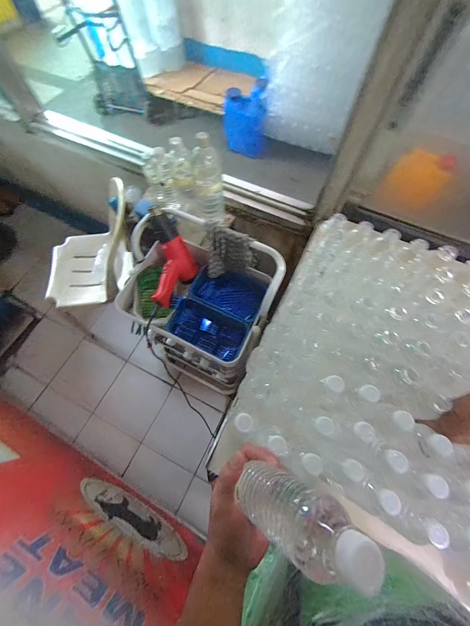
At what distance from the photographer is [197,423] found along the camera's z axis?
1.231m

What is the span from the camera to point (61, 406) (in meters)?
1.198

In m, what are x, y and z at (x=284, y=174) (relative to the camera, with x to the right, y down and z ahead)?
(0.430, -1.195, 2.085)

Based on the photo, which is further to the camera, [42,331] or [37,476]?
[42,331]

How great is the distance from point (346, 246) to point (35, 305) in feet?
5.654

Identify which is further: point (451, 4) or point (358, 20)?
point (358, 20)

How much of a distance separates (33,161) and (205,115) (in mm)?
1563

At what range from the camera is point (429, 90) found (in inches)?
50.27

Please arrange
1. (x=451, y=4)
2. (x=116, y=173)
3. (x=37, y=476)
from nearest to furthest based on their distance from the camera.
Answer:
1. (x=451, y=4)
2. (x=37, y=476)
3. (x=116, y=173)

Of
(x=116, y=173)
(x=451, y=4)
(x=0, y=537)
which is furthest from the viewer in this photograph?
(x=116, y=173)

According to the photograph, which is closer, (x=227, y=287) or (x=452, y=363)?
(x=452, y=363)

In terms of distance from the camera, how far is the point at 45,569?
19.89 inches

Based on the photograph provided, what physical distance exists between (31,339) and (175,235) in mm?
1249

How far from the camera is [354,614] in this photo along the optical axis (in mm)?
233

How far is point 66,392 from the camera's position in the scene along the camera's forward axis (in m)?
1.256

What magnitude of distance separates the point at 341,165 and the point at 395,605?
0.731 meters

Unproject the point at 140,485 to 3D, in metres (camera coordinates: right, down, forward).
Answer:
(-0.429, 0.785, 1.100)

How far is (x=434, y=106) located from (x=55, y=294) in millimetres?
2148

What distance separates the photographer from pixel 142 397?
48.38 inches

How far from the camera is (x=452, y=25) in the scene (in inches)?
15.12

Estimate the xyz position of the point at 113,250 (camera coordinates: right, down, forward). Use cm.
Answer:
(-39.2, -20.1, 78.2)

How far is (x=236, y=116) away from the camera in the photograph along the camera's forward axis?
1847mm

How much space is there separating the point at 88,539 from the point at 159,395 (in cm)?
63.7
